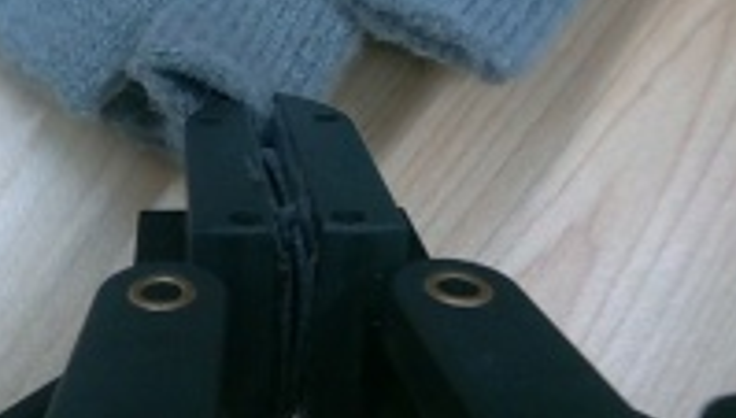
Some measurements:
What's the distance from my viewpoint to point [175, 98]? 10.3 centimeters
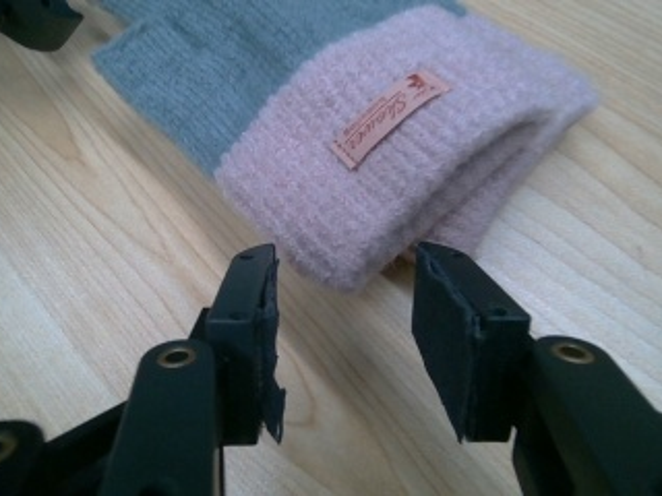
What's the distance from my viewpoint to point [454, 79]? 11.4 centimeters
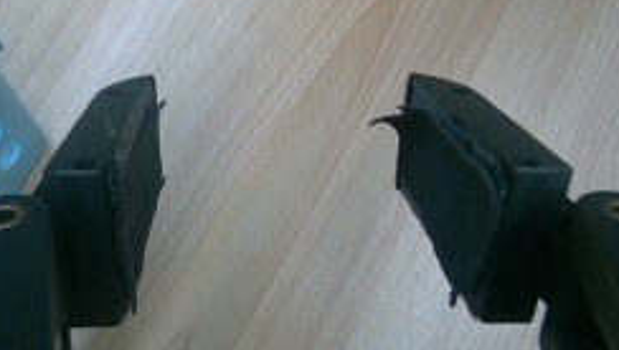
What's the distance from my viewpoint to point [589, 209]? 7.7 centimeters
